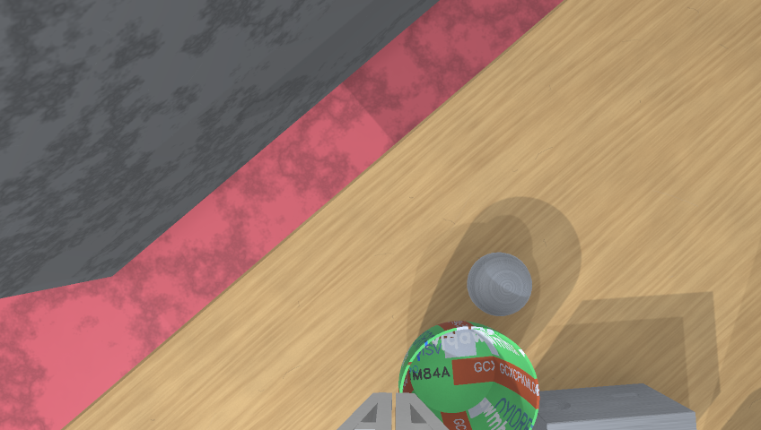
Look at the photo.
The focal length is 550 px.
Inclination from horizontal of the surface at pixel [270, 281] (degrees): 0
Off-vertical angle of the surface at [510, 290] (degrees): 82
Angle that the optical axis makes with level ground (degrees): 88
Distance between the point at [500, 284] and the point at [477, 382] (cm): 7.9
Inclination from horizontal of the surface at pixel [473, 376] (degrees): 0
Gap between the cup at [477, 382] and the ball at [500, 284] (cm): 1.0
